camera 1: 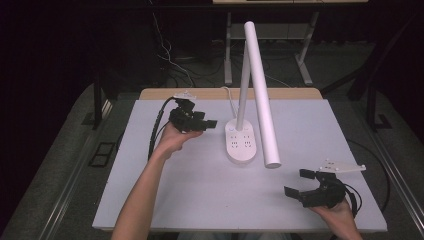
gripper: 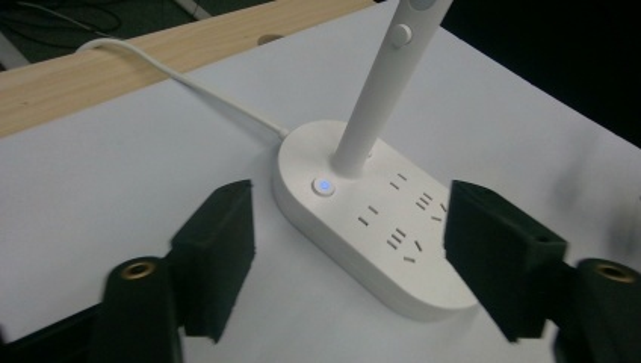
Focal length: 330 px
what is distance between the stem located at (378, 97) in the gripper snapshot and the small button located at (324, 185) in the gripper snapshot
7.3cm or so.
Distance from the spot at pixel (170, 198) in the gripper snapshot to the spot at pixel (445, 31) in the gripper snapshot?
I get 46.9cm.
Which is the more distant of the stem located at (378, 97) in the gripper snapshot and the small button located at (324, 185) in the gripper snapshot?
Farther: the small button
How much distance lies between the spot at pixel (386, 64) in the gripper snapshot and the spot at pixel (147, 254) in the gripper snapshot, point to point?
Approximately 18.0cm.
